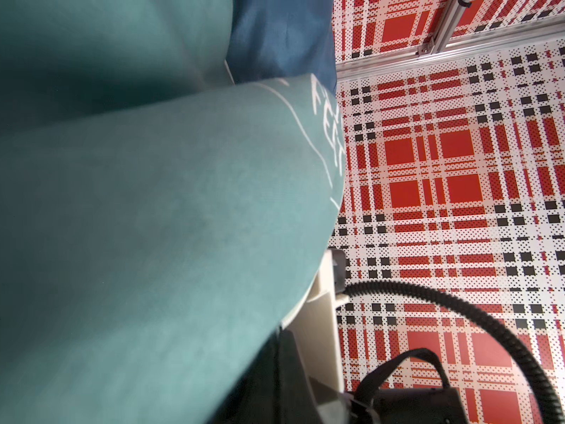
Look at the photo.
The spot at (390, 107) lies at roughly 686 millimetres from the camera.
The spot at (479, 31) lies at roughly 627 millimetres from the camera.
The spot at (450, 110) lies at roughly 645 millimetres from the camera.
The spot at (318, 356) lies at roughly 154 millimetres from the camera.
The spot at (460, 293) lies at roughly 593 millimetres from the camera.
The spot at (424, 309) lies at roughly 609 millimetres from the camera.
